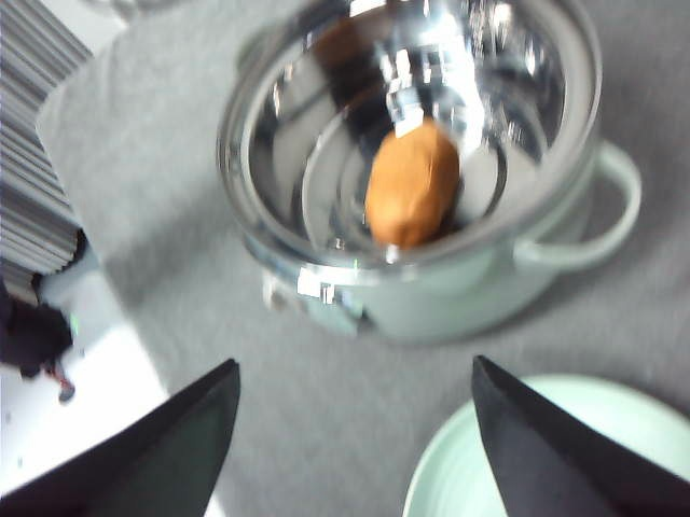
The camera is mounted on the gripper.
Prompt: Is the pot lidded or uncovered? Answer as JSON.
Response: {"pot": "uncovered"}

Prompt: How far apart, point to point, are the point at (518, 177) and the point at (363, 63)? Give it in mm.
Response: 152

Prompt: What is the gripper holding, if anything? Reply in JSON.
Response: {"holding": null}

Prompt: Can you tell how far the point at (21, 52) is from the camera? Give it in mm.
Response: 1154

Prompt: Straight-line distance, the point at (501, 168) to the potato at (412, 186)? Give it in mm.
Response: 96

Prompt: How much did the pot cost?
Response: The photo can't show what the pot cost.

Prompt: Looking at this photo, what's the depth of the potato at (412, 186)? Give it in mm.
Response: 312

